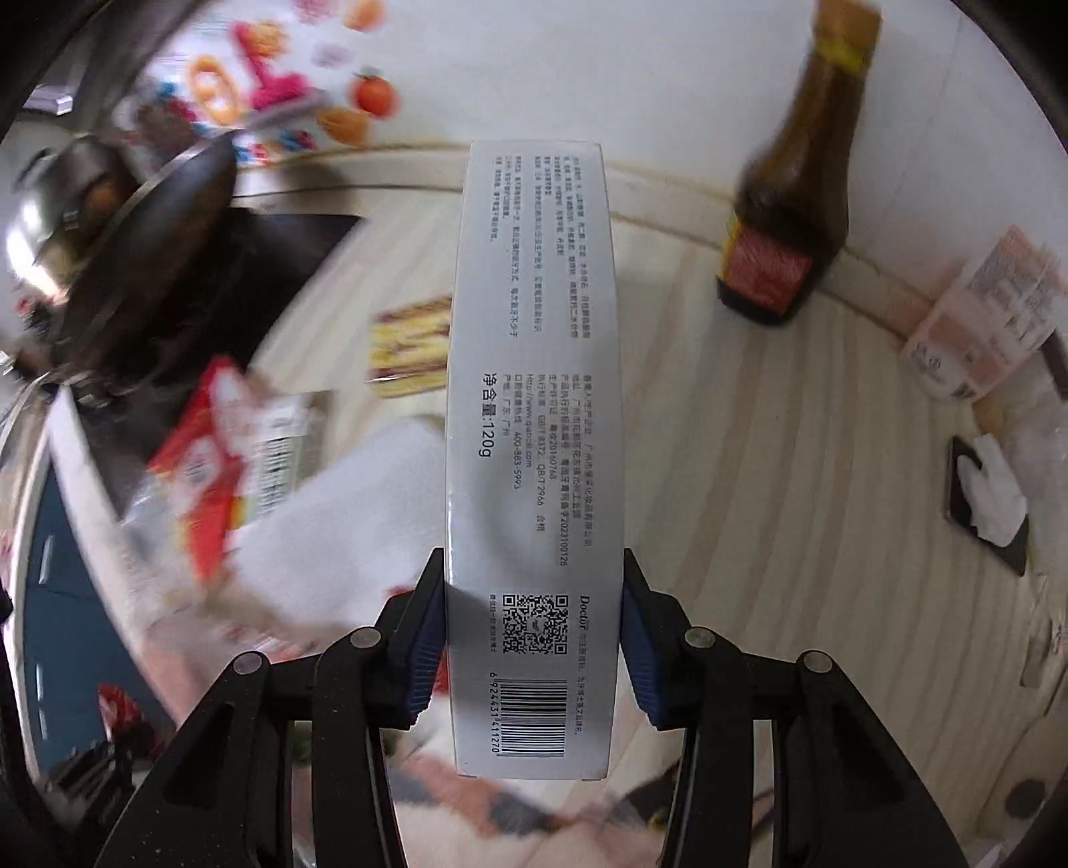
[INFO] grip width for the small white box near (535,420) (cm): 4.5
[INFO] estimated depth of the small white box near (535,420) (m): 0.105
